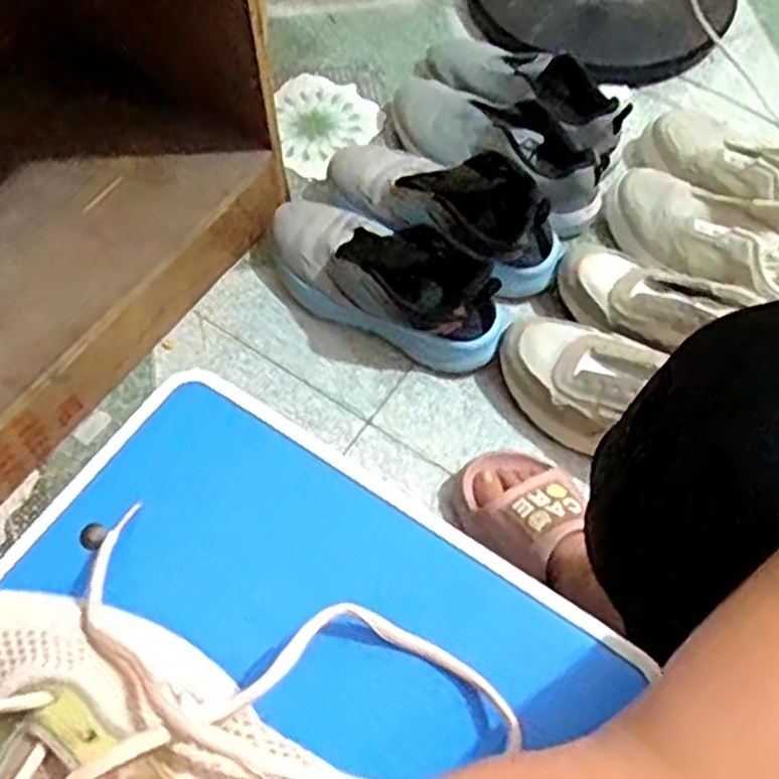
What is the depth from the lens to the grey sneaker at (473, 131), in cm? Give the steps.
Edges: (395, 91), (600, 207)
Actual span parallel to the image plane ≈ 28.2 cm
Span in the image = √((600 - 395)² + (207 - 91)²) = 236 px
Focal length ≈ 790 px
Depth = focal length × actual span / span in the image = 790 × 28.2 / 236 = 94.4 cm
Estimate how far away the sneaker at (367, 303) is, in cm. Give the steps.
Edges: (271, 230), (500, 339)
Actual span parallel to the image plane ≈ 27.3 cm
Span in the image = √((500 - 271)² + (339 - 230)²) = 254 px
Depth = focal length × actual span / span in the image = 790 × 27.3 / 254 = 84.9 cm
